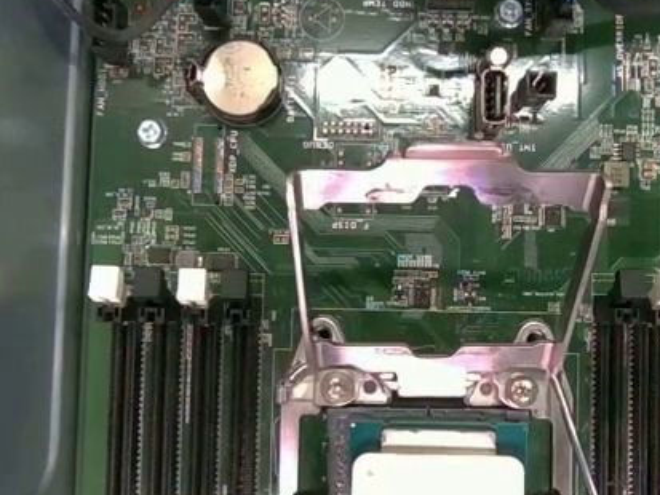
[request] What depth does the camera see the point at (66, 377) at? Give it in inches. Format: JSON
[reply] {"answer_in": 6.5}
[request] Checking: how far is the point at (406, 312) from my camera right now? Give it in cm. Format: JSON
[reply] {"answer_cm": 16.5}
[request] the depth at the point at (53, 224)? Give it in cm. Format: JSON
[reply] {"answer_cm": 16.3}
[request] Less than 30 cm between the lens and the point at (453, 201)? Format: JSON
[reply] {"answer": true}
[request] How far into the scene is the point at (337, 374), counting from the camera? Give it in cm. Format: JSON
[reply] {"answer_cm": 16.0}
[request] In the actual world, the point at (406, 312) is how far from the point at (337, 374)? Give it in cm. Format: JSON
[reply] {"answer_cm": 2.4}
